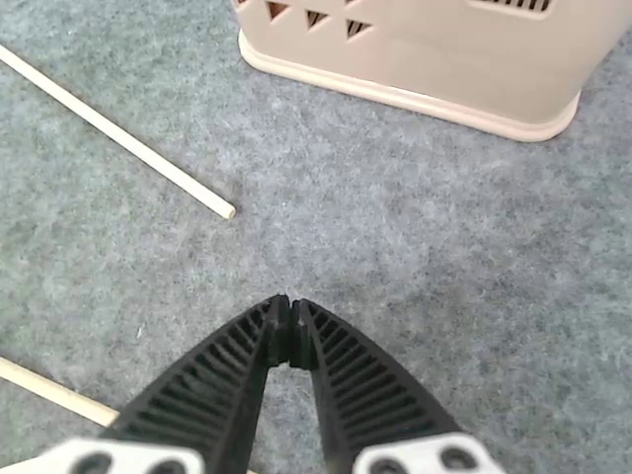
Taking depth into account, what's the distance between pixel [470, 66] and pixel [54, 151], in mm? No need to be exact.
174mm
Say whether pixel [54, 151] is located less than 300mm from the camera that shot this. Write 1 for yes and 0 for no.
1
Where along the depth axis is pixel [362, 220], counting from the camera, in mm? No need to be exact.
171mm
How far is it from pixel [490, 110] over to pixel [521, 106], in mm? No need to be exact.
12mm
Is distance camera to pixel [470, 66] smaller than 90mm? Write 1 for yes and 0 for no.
0
